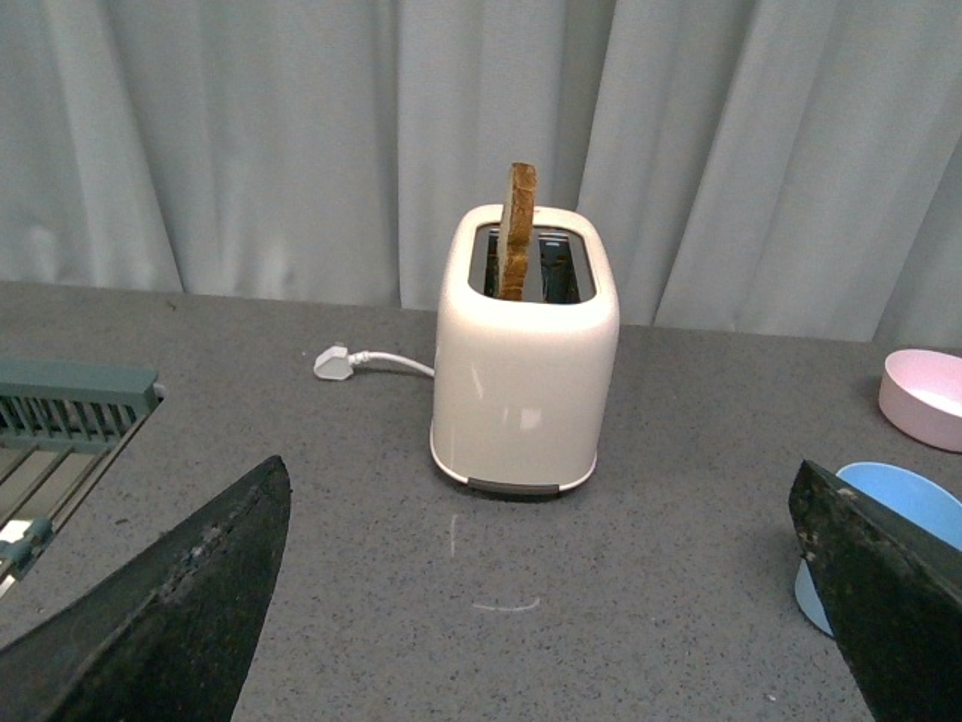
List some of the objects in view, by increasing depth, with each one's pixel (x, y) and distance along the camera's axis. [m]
- bread slice: [517, 212]; 0.391 m
- light blue cup: [919, 500]; 0.393 m
- white toaster: [520, 387]; 0.414 m
- green dish rack: [62, 424]; 0.591 m
- pink bowl: [920, 391]; 0.622 m

